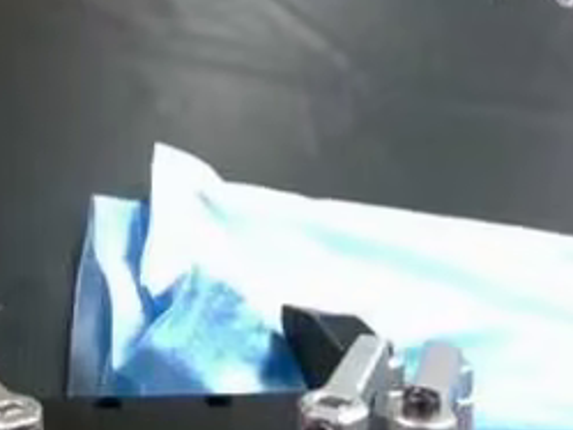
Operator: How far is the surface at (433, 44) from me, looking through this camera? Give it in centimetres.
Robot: I'd say 49.1 centimetres.
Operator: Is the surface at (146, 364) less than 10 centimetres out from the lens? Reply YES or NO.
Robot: NO
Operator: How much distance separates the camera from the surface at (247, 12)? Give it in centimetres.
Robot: Its depth is about 45.6 centimetres.
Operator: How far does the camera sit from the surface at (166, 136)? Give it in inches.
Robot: Looks like 13.0 inches.
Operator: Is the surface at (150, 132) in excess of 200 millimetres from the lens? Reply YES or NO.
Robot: YES
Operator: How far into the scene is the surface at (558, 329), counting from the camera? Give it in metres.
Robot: That's 0.290 metres.
